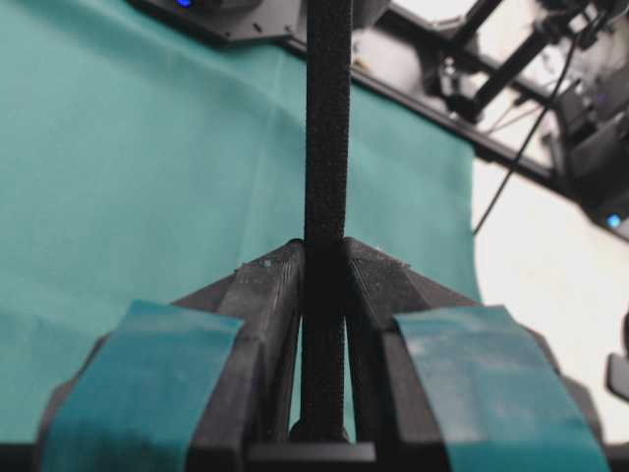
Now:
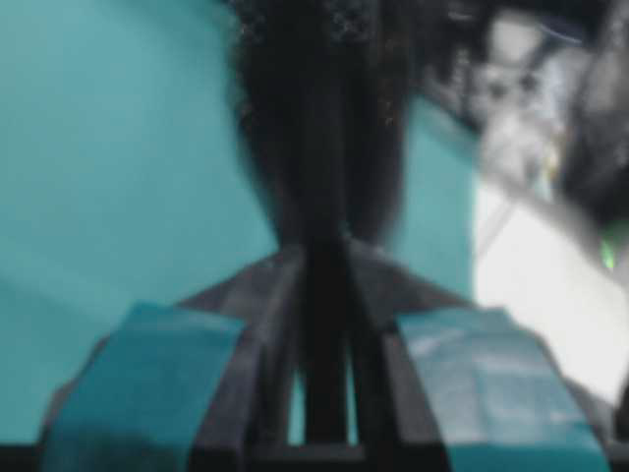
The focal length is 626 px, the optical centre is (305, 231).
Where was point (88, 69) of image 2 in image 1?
[67, 105]
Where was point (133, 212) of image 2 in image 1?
[122, 240]
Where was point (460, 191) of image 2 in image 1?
[453, 179]
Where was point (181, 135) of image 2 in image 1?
[164, 158]
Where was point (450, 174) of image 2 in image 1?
[442, 163]
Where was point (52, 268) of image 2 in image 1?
[47, 304]
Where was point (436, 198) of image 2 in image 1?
[429, 189]
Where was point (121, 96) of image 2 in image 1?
[101, 128]
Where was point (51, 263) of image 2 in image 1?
[45, 299]
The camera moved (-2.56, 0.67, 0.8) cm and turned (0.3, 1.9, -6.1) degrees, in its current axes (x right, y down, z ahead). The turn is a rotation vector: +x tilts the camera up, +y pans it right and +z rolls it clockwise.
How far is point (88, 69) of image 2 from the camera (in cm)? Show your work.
Same point in image 1: (67, 105)
Lens distortion: small
Without the rotation = (67, 105) rotated by (-0.3, -1.9, 6.1) degrees = (58, 81)
Disparity in x = 58 − 88 = -30 px
Pixels from centre = 58 − 305 = -247 px
Depth = (focal length × move right − pixels from centre × move ahead) / disparity = (626 × (-2.56) − (-247) × 0.8) / (-30) = (-1602.56 − (-197.6)) / (-30) = -1404.96 / (-30) = 46.8 cm
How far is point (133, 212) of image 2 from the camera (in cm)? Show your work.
Same point in image 1: (122, 240)
Lens distortion: small
Without the rotation = (122, 240) rotated by (-0.3, -1.9, 6.1) degrees = (99, 223)
Disparity in x = 99 − 133 = -34 px
Pixels from centre = 99 − 305 = -206 px
Depth = (focal length × move right − pixels from centre × move ahead) / disparity = (626 × (-2.56) − (-206) × 0.8) / (-34) = (-1602.56 − (-164.8)) / (-34) = -1437.76 / (-34) = 42.3 cm
